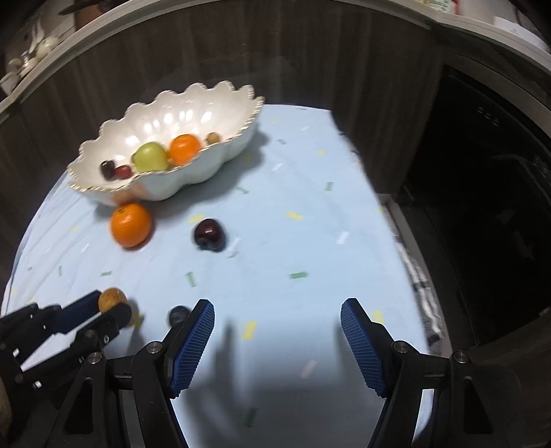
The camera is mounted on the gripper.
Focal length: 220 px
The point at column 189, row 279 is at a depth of 17.6 centimetres.
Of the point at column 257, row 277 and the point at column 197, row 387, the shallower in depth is the point at column 197, row 387.
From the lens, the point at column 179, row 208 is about 23.0 centimetres away.
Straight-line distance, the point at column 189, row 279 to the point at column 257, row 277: 5.8 centimetres.
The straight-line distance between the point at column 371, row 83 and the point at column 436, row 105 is 20.5 centimetres.
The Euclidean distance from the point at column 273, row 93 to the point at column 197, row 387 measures 60.5 centimetres.
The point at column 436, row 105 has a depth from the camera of 44.8 centimetres.
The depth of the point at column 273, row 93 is 51.5 centimetres.
